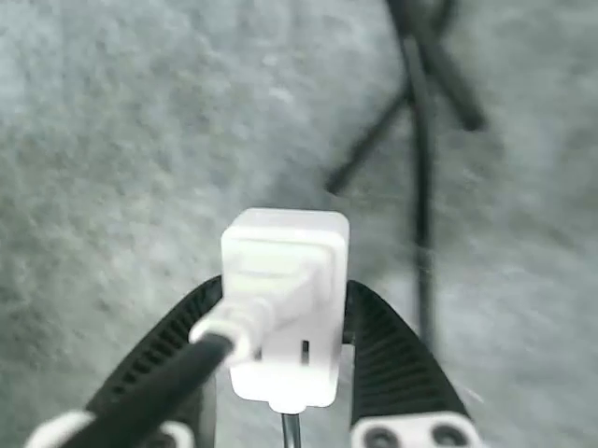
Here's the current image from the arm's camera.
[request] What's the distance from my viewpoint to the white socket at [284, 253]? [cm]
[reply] 10.4 centimetres
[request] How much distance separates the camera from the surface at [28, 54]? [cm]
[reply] 12.0 centimetres
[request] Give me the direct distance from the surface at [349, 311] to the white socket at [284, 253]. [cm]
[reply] 2.7 centimetres
